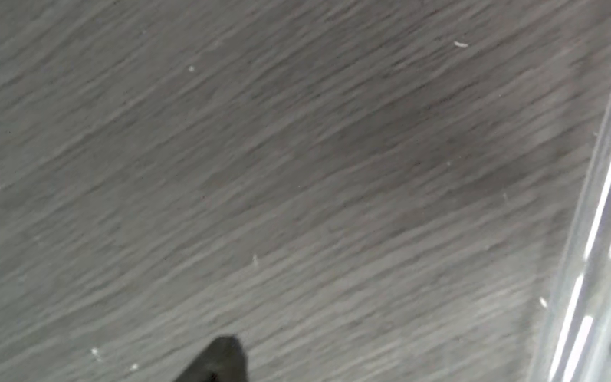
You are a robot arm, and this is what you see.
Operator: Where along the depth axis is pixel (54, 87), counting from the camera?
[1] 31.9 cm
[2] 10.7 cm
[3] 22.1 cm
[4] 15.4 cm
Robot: 4
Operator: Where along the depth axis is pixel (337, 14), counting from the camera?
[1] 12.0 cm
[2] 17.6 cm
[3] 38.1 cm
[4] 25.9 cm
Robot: 1
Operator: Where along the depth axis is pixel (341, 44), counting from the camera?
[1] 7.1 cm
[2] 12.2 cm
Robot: 2
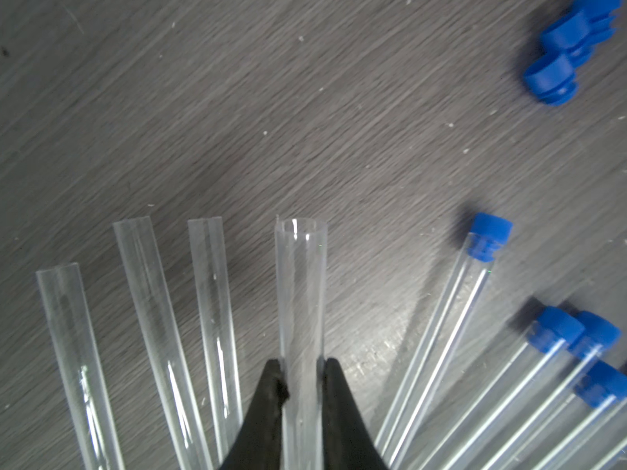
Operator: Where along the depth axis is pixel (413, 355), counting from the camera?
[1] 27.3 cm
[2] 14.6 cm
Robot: 2
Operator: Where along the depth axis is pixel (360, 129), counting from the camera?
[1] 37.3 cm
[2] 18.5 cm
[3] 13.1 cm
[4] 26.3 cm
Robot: 3
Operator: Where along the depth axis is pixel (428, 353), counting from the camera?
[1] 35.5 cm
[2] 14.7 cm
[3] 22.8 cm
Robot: 2
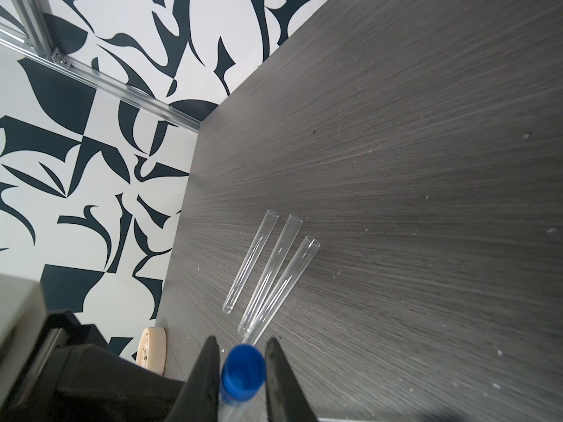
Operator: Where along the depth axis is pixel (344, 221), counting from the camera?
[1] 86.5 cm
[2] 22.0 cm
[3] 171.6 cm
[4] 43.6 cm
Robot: 2
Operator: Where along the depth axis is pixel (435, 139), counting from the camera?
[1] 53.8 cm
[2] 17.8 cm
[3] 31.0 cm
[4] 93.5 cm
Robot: 2
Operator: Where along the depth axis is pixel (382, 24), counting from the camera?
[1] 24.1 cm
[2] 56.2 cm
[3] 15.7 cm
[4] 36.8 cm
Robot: 1
